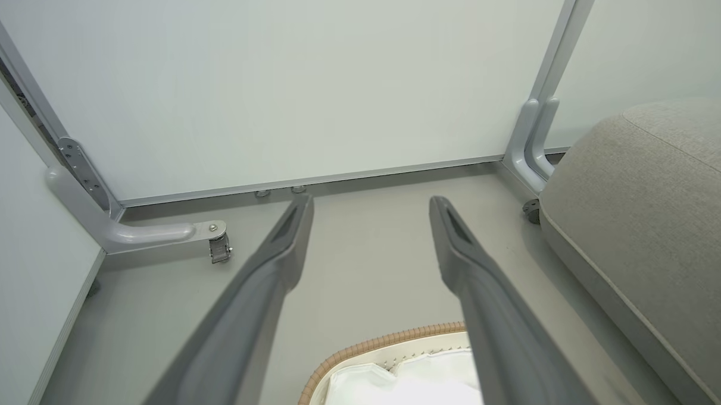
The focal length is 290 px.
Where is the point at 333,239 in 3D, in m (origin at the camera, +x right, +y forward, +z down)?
(-0.059, 0.653, 0.082)

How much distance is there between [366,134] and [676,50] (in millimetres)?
830

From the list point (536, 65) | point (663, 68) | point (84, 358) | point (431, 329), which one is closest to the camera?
point (431, 329)

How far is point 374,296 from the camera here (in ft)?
1.822

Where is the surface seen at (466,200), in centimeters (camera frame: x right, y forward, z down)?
(27.9, 75.7, -0.6)

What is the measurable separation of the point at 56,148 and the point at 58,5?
249 millimetres

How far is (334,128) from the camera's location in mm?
610

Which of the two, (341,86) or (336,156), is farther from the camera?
(336,156)

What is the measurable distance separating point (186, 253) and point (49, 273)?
23.3cm

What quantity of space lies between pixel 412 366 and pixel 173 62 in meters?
0.583

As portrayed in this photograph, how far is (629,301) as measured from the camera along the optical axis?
0.423 meters

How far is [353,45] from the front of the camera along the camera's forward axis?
50.6 cm

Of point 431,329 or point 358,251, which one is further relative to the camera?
point 358,251

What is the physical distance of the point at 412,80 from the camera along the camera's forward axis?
577 millimetres

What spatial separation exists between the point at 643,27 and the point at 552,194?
489 millimetres

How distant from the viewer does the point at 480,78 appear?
23.96 inches

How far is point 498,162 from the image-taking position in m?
0.889

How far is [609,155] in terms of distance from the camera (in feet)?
1.413

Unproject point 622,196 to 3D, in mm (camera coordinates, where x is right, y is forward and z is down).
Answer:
(386, 411, -8)

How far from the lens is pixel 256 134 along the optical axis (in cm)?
57.7

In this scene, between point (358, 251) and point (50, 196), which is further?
point (358, 251)

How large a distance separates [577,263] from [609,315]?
0.311 ft

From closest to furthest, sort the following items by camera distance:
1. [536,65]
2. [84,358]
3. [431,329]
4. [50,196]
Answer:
[431,329] → [50,196] → [84,358] → [536,65]
